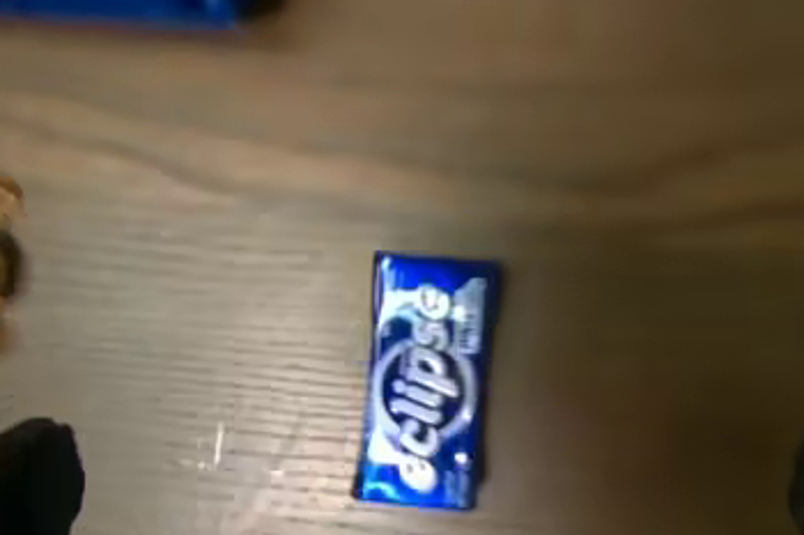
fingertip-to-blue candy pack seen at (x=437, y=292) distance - 14 cm.
